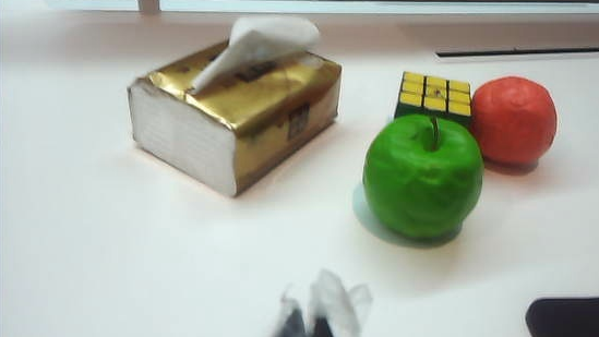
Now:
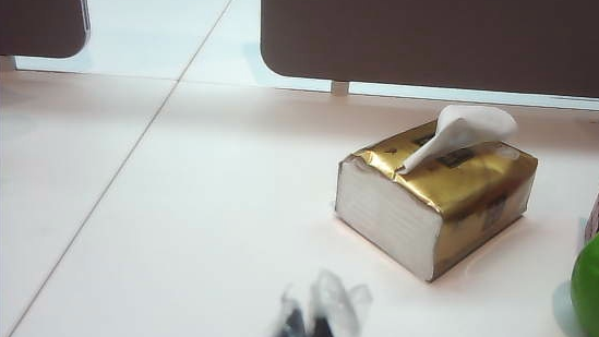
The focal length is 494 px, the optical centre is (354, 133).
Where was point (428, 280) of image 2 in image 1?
[233, 196]
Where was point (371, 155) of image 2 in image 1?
[159, 77]
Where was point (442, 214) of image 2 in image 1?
[235, 130]
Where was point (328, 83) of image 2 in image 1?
[135, 1]
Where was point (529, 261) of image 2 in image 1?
[336, 163]
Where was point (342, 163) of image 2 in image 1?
[130, 88]
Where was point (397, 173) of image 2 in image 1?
[188, 94]
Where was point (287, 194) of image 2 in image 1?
[80, 129]
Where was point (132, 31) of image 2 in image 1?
out of view
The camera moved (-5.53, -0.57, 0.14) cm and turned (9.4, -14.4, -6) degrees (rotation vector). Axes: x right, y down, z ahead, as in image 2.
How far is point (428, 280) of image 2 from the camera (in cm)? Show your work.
Same point in image 1: (233, 196)
Lens distortion: small
With the camera's turn undone = (233, 196) rotated by (-9.4, 14.4, 6) degrees = (348, 271)
Parallax in x = 348 − 428 = -80 px
Pixels from centre = 348 − 354 = -6 px
Depth = (focal length × move right − pixels from centre × move ahead) / parallax = (494 × (-5.53) − (-6) × 0.14) / (-80) = (-2731.82 − (-0.84)) / (-80) = -2730.98 / (-80) = 34.1 cm
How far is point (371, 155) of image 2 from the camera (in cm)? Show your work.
Same point in image 1: (159, 77)
Lens distortion: small
With the camera's turn undone = (159, 77) rotated by (-9.4, 14.4, 6) degrees = (295, 147)
Parallax in x = 295 − 371 = -76 px
Pixels from centre = 295 − 354 = -59 px
Depth = (focal length × move right − pixels from centre × move ahead) / parallax = (494 × (-5.53) − (-59) × 0.14) / (-76) = (-2731.82 − (-8.26)) / (-76) = -2723.56 / (-76) = 35.8 cm
